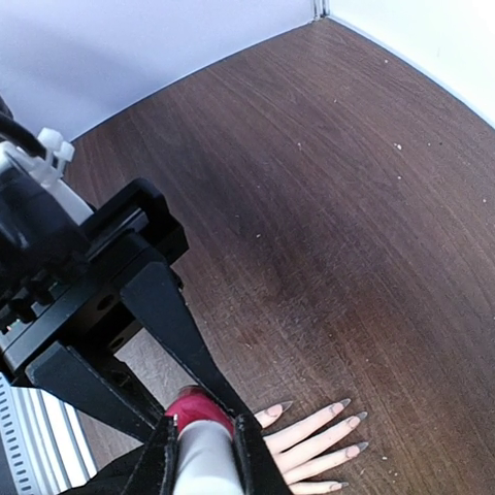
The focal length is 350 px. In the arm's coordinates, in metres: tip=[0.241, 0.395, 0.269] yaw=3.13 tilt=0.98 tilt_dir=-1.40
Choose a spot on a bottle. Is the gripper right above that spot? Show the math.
Bottle: pixel (196, 409)
Where the gripper would land: (204, 432)
Offset right in the picture ≈ -0.004 m
Offset up in the picture ≈ 0.008 m
Picture right, in the arm's axes = (cos(yaw), sin(yaw)) = (cos(3.13), sin(3.13)) = (-1.000, 0.012)
Picture up, in the arm's axes = (-sin(yaw), cos(yaw)) = (-0.012, -1.000)
Move = offset right * picture right + offset up * picture up = -0.004 * (-1.000, 0.012) + 0.008 * (-0.012, -1.000) = (0.004, -0.008) m
Goal = tip + move = (0.241, 0.395) + (0.004, -0.008) = (0.245, 0.387) m
Length of the move = sqrt(0.004^2 + (-0.008)^2) = 0.009 m
Lined up (within 0.02 m)? 0.009 < 0.02, so yes
